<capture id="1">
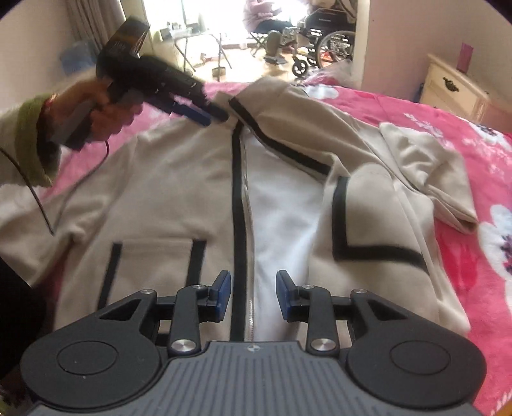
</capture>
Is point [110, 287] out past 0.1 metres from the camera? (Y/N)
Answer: Y
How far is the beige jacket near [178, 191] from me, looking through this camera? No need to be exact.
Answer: Roughly 0.31 metres from the viewpoint.
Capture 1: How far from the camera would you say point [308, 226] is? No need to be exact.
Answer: About 0.26 metres from the camera.
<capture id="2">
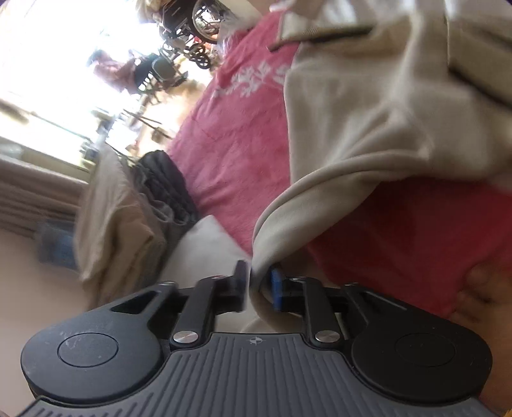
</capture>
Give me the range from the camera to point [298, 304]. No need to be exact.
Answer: Estimated at 0.09 metres.
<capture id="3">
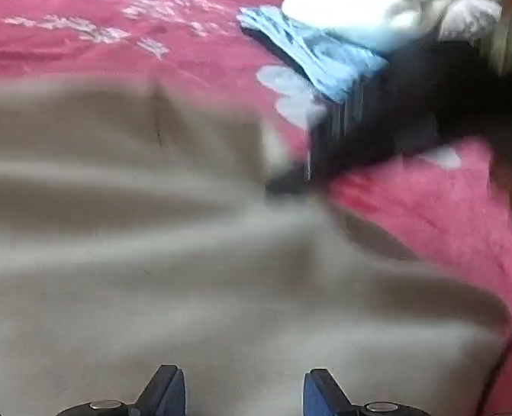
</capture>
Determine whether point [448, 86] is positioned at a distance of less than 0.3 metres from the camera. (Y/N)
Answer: Y
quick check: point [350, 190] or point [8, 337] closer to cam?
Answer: The closer one is point [8, 337].
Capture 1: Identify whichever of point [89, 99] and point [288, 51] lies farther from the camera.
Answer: The more distant is point [288, 51].
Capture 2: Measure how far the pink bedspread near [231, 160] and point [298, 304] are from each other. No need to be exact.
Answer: Somewhere around 0.28 metres.
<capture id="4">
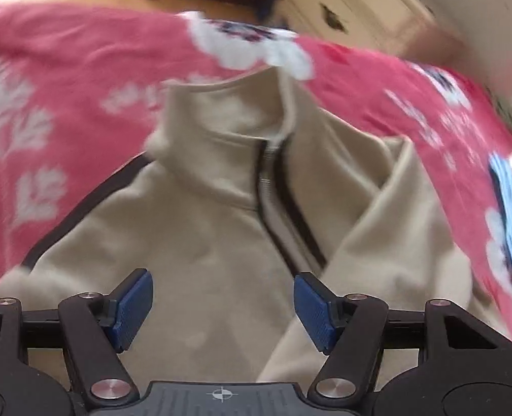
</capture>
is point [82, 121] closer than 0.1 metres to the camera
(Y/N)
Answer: N
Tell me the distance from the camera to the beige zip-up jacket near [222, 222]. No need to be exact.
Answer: The beige zip-up jacket near [222, 222] sits about 0.28 metres away.
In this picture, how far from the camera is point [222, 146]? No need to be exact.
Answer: About 0.30 metres.
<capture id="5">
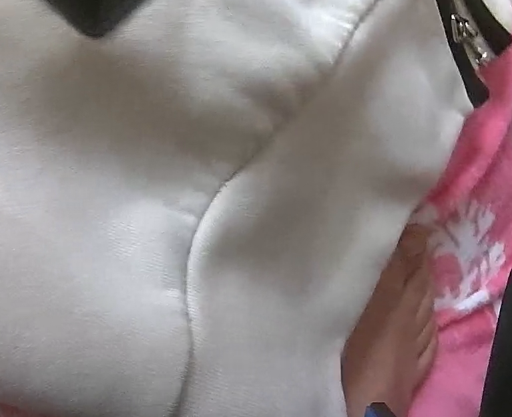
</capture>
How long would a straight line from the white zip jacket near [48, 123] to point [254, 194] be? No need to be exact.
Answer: 0.06 metres or so.
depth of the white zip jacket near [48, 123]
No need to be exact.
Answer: 0.10 metres.
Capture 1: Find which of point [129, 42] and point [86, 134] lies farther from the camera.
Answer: Point [86, 134] is further away.
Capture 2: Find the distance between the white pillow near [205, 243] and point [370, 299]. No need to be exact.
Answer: approx 0.22 metres
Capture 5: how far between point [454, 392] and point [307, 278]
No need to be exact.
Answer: Around 0.19 metres.
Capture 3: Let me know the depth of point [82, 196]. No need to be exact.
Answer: Depth: 0.20 metres.
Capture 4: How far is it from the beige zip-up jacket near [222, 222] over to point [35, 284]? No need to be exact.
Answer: Close to 0.14 metres.
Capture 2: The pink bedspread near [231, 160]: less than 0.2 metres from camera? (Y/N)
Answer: N
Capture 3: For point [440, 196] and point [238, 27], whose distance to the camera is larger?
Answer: It's point [238, 27].
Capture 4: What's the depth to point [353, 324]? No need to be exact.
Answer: Close to 0.09 metres.
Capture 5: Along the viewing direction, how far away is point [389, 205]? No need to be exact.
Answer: Around 0.19 metres.
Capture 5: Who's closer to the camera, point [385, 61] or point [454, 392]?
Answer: Point [385, 61] sits closer.
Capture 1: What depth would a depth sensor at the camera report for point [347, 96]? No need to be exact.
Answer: That's 0.47 metres.
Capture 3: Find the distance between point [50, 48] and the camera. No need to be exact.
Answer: 0.51 metres or so.
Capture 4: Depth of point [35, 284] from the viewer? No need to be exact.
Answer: It's about 0.18 metres away.
